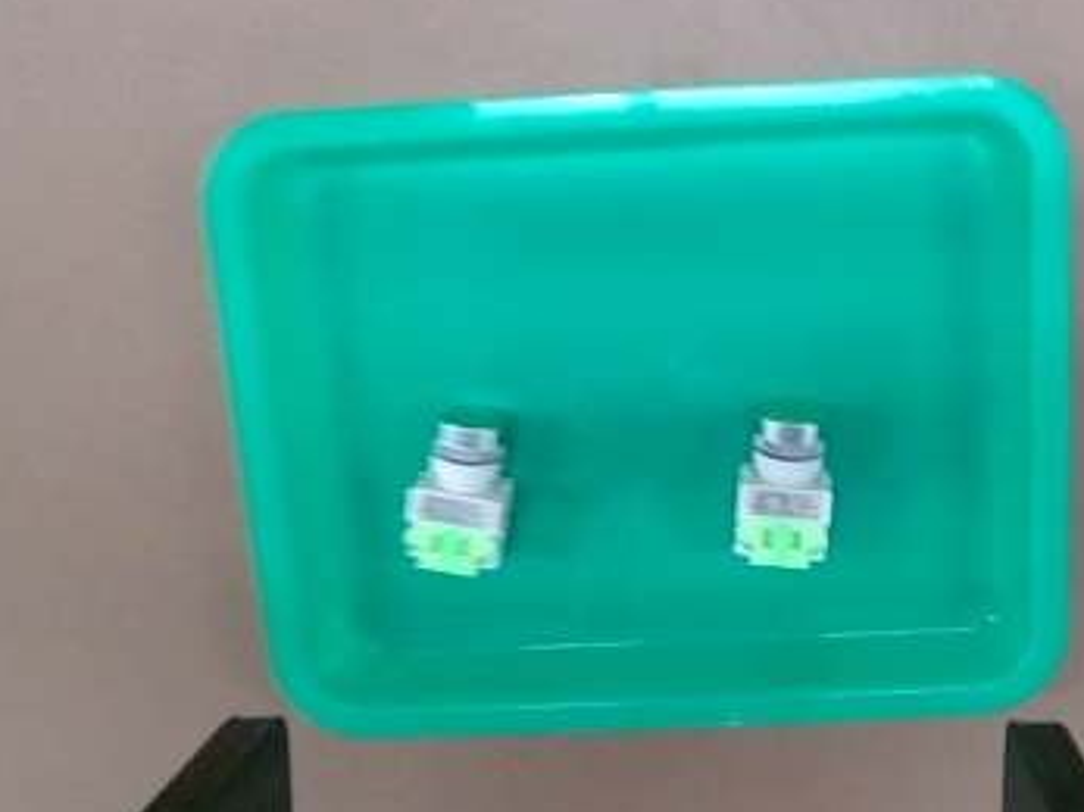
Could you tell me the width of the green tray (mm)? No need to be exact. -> 332 millimeters.
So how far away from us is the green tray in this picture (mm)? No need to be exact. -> 500 millimeters.
